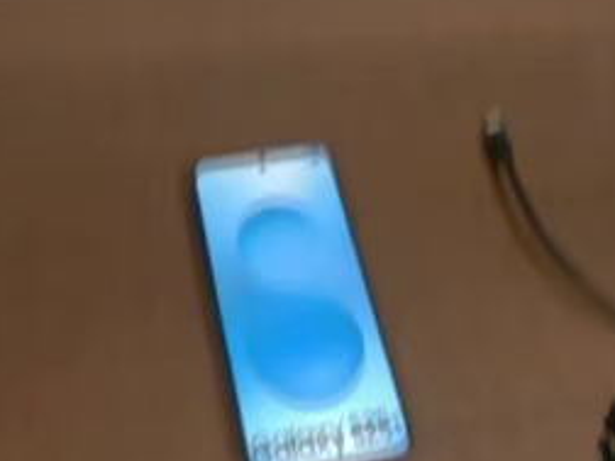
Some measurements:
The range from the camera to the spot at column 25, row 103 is 41.8 centimeters.
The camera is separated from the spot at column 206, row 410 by 36.0 centimeters.
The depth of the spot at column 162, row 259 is 39.0 centimeters.
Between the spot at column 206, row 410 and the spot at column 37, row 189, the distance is 14.2 centimeters.
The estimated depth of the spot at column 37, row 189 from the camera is 39.6 centimeters.
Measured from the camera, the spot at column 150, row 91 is 43.4 centimeters away.
